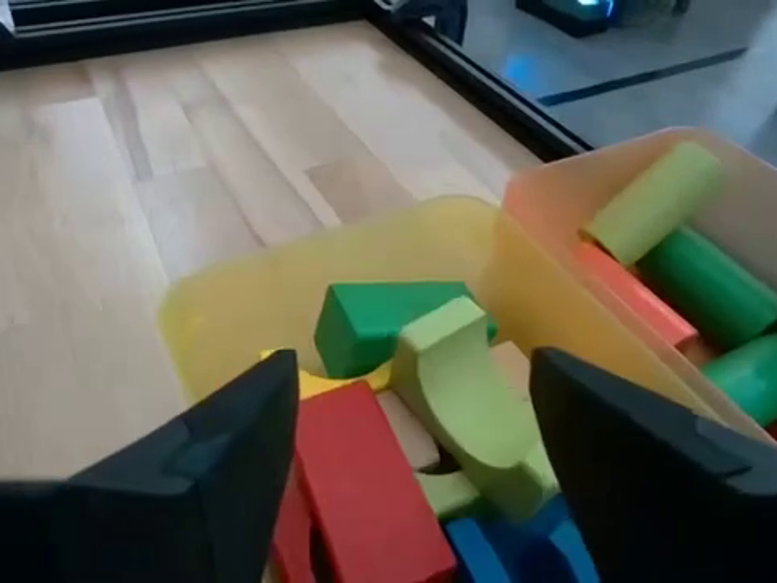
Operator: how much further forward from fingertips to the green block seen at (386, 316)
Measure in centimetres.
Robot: Roughly 7.3 cm.
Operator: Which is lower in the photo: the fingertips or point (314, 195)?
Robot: The fingertips.
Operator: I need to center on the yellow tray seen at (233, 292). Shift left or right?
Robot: Left.
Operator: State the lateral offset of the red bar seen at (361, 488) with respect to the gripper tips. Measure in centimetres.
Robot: 1.0 cm left.
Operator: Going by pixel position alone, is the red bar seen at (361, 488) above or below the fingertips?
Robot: Below.
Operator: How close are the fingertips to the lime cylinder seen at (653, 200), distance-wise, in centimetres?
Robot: Roughly 18.4 cm.
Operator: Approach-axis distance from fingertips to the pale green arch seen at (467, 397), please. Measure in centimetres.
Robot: Roughly 4.8 cm.
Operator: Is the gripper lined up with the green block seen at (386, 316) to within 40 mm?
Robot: Yes.
